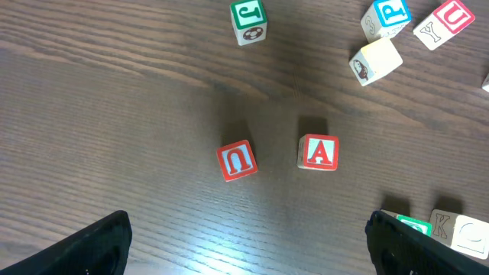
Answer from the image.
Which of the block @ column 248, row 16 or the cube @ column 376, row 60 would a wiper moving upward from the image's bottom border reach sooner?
the cube

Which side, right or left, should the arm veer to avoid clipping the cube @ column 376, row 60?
left

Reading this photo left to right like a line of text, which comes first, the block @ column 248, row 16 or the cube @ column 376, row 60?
the block

